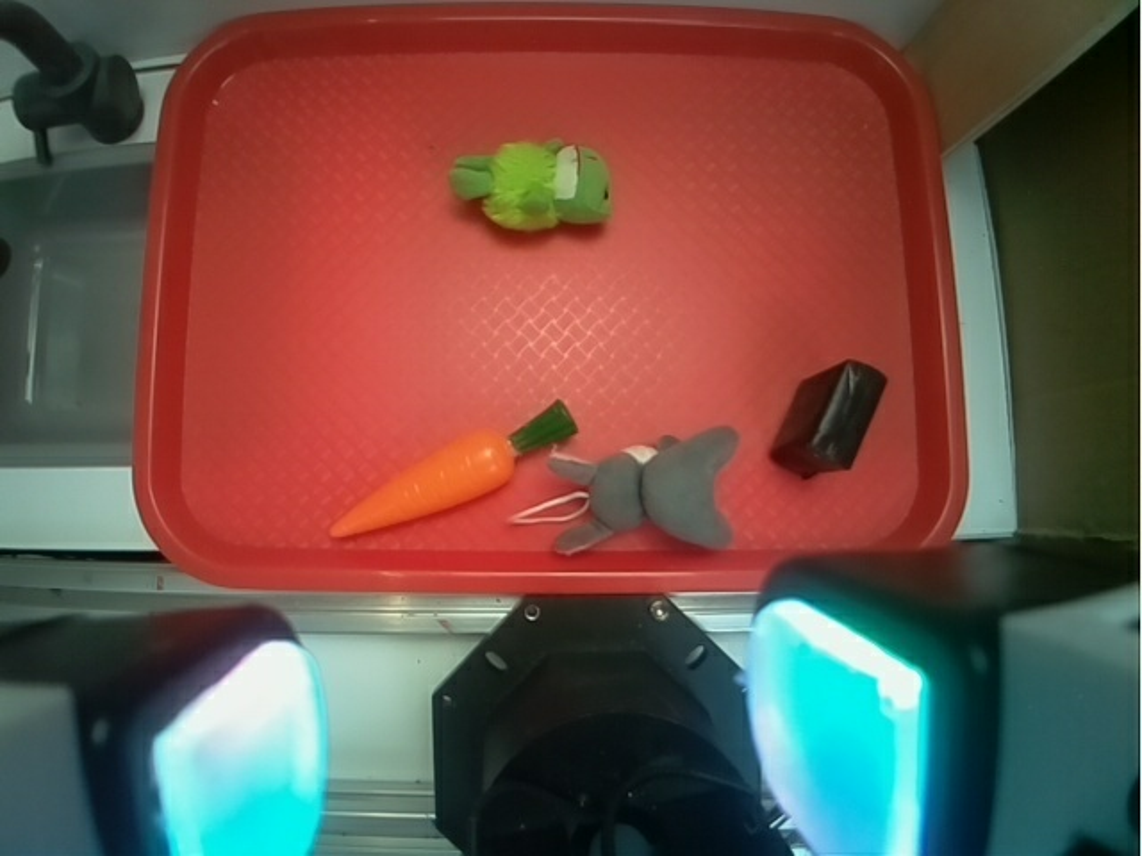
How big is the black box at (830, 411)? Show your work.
True size: about 5.9 cm
Edge pixels: (801, 477), (854, 360)
Size in pixels = sqrt((854 - 801)^2 + (477 - 360)^2) = 128 px
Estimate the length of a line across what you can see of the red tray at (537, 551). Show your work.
True size: about 40.6 cm
Edge pixels: (143, 298), (953, 298)
Size in pixels = 953 - 143 = 810 px
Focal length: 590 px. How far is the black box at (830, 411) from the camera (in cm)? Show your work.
Depth = focal length * true size / size in pixels = 590 * 5.9 / 128 = 27.2 cm
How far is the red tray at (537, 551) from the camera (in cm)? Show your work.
Depth = focal length * true size / size in pixels = 590 * 40.6 / 810 = 29.6 cm
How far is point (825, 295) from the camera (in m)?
0.302
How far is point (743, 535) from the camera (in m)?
0.291
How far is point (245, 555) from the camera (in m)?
0.280
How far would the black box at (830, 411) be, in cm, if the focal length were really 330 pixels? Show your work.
Depth = focal length * true size / size in pixels = 330 * 5.9 / 128 = 15.2 cm
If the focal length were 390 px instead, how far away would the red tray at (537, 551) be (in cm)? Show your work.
Depth = focal length * true size / size in pixels = 390 * 40.6 / 810 = 19.5 cm
